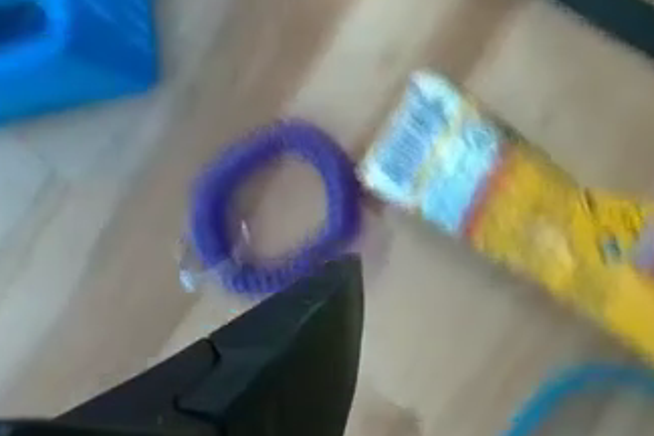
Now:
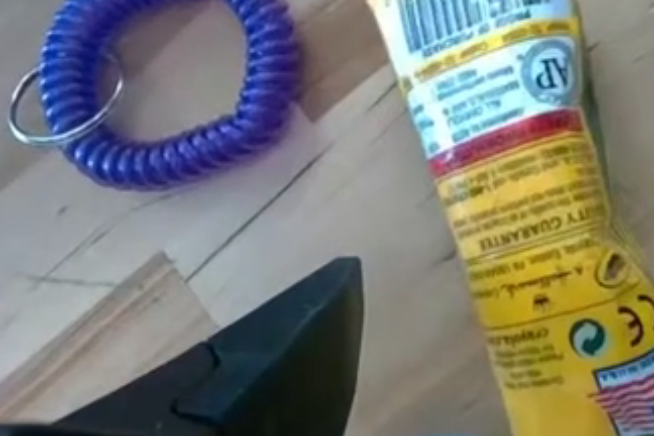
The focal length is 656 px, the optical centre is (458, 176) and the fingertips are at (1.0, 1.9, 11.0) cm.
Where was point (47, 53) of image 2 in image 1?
[189, 220]
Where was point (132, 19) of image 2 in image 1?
[238, 183]
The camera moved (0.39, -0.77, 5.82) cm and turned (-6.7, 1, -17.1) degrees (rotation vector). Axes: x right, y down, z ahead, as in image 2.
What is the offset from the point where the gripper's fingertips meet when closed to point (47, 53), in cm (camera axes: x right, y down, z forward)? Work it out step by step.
Match in image 1: (189, 220)
Lens distortion: small
Corrected for the turn = (189, 220) rotated by (6.7, -1, 17.1) degrees = (184, 60)
Shift in x = 184 - 47 = 137 px
Pixels from centre = 184 - 458 = -274 px
Depth = (focal length * move right - pixels from centre * move ahead) / shift = (656 * 0.39 - (-274) * 5.82) / 137 = (255.84 - (-1594.68)) / 137 = 1850.52 / 137 = 13.5 cm
Right of the camera: about -8.6 cm
Down from the camera: about -2.6 cm
From the fingertips = (right, down, depth) - fingertips = (-8.6, -2.6, 13.5) - (1.0, 1.9, 11.0) = (-9.6, -4.5, 2.5) cm
Between the fingers? no
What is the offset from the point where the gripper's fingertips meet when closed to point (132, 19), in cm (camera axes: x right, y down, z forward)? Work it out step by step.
Match in image 1: (238, 183)
Lens distortion: small
Corrected for the turn = (238, 183) rotated by (6.7, -1, 17.1) degrees = (242, 39)
Shift in x = 242 - 132 = 110 px
Pixels from centre = 242 - 458 = -216 px
Depth = (focal length * move right - pixels from centre * move ahead) / shift = (656 * 0.39 - (-216) * 5.82) / 110 = (255.84 - (-1257.12)) / 110 = 1512.96 / 110 = 13.8 cm
Right of the camera = (x - centre x) * depth / focal length = (132 - 458) * 13.8 / 656 = -6.9 cm
Down from the camera = (y - centre y) * depth / focal length = (19 - 176) * 13.8 / 656 = -3.3 cm
From the fingertips = (right, down, depth) - fingertips = (-6.9, -3.3, 13.8) - (1.0, 1.9, 11.0) = (-7.9, -5.2, 2.8) cm
Between the fingers? no
